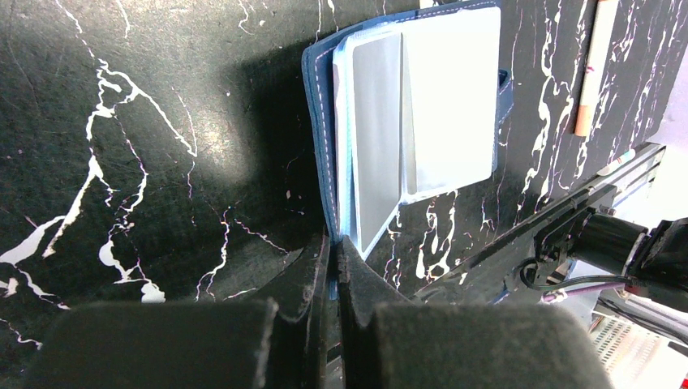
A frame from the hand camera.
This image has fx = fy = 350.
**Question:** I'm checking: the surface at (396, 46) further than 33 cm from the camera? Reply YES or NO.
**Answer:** NO

